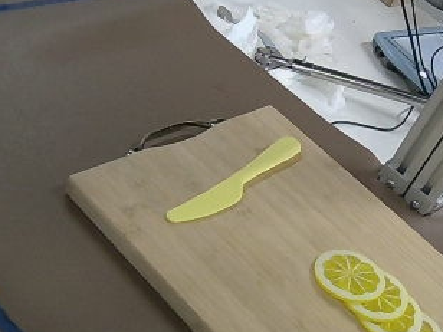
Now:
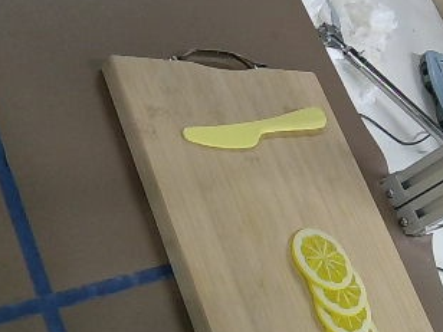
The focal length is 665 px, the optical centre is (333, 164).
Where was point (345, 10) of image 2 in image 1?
[279, 32]
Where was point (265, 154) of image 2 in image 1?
[254, 202]
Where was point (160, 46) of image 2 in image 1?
[114, 146]
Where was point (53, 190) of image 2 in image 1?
[66, 326]
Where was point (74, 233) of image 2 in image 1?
out of view
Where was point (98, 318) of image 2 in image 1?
out of view
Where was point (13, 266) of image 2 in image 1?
out of view
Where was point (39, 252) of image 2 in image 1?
out of view
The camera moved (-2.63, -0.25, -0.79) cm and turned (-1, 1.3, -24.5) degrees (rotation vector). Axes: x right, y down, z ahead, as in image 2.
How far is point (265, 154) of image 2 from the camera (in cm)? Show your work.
Same point in image 1: (254, 202)
Lens distortion: small
Corrected for the turn = (254, 202) rotated by (1, -1.3, 24.5) degrees = (233, 151)
Disparity in x = 233 - 265 = -32 px
Pixels from centre = 233 - 333 = -100 px
Depth = (focal length * move right - pixels from centre * move ahead) / disparity = (665 * (-2.63) - (-100) * (-0.79)) / (-32) = (-1748.95 - 79) / (-32) = -1827.95 / (-32) = 57.1 cm
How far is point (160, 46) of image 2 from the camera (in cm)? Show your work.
Same point in image 1: (114, 146)
Lens distortion: small
Corrected for the turn = (114, 146) rotated by (1, -1.3, 24.5) degrees = (127, 41)
Disparity in x = 127 - 160 = -33 px
Pixels from centre = 127 - 333 = -206 px
Depth = (focal length * move right - pixels from centre * move ahead) / disparity = (665 * (-2.63) - (-206) * (-0.79)) / (-33) = (-1748.95 - 162.74) / (-33) = -1911.69 / (-33) = 57.9 cm
